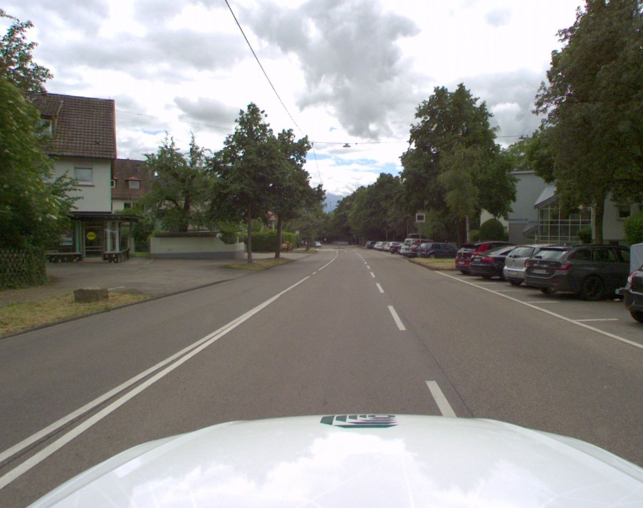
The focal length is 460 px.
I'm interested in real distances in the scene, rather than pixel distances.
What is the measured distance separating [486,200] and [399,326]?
30.7 metres

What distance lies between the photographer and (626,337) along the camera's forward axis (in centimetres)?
696

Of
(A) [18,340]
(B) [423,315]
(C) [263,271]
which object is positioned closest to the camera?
(A) [18,340]

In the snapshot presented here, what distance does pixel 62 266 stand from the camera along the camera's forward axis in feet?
86.0

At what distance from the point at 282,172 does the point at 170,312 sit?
17143 mm

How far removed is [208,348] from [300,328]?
6.07 feet

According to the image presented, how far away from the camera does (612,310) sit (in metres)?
9.68

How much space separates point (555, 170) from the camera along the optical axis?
51.0ft

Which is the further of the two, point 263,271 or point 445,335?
point 263,271

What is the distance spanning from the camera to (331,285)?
16.5 m

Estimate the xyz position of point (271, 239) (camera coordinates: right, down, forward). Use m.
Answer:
(-6.77, -2.04, 64.90)

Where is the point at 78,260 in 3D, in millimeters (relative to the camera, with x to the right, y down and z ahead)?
(-13955, 348, 27697)

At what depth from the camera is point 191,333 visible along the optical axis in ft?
27.0

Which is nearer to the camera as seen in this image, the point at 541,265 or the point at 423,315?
the point at 423,315

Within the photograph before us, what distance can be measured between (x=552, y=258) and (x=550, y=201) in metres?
35.8

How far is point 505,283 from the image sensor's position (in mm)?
15968

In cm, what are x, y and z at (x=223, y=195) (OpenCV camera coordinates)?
(-568, -345, 2755)

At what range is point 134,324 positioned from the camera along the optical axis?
9329mm

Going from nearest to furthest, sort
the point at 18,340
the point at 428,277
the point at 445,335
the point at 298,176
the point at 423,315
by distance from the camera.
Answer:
the point at 445,335
the point at 18,340
the point at 423,315
the point at 428,277
the point at 298,176

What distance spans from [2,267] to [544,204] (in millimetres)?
42466

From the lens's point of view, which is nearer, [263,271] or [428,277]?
[428,277]

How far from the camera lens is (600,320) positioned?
8.46 meters

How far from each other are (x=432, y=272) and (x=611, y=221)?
1948 cm
